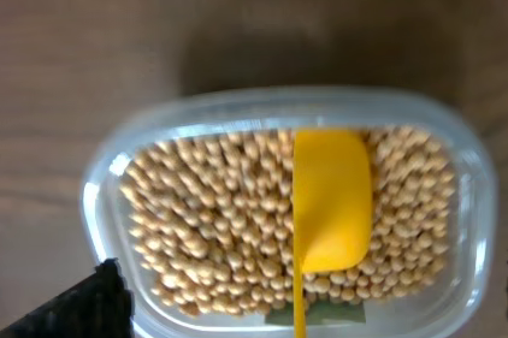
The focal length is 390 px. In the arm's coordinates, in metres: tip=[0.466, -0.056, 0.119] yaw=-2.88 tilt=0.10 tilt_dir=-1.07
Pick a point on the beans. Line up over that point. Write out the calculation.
Beans: pixel (200, 219)
Going straight down, the gripper lands at: (308, 188)
Gap right in the picture ≈ -0.046 m
Gap up in the picture ≈ -0.022 m
Picture right, in the arm's axes = (cos(yaw), sin(yaw)) = (cos(-2.88), sin(-2.88)) = (-0.966, -0.259)
Picture up, in the arm's axes = (-sin(yaw), cos(yaw)) = (0.259, -0.966)
Move = gap right * picture right + gap up * picture up = -0.046 * (-0.966, -0.259) + (-0.022) * (0.259, -0.966) = (0.039, 0.033) m
New position = tip + move = (0.466, -0.056) + (0.039, 0.033) = (0.505, -0.023) m
Distance to move = sqrt(0.039^2 + 0.033^2) = 0.051 m
Lined up already (within 0.02 m)? 0.051 >= 0.02, so no
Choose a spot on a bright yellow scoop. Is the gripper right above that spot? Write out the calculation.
Bright yellow scoop: pixel (332, 201)
Going straight down, the gripper lands at: (308, 188)
Gap right in the picture ≈ 0.009 m
Gap up in the picture ≈ -0.005 m
Picture right, in the arm's axes = (cos(yaw), sin(yaw)) = (cos(-2.88), sin(-2.88)) = (-0.966, -0.259)
Picture up, in the arm's axes = (-sin(yaw), cos(yaw)) = (0.259, -0.966)
Move = gap right * picture right + gap up * picture up = 0.009 * (-0.966, -0.259) + (-0.005) * (0.259, -0.966) = (-0.010, 0.002) m
New position = tip + move = (0.466, -0.056) + (-0.010, 0.002) = (0.456, -0.054) m
Distance to move = sqrt((-0.010)^2 + 0.002^2) = 0.010 m
Lined up (within 0.02 m)? 0.010 < 0.02, so yes
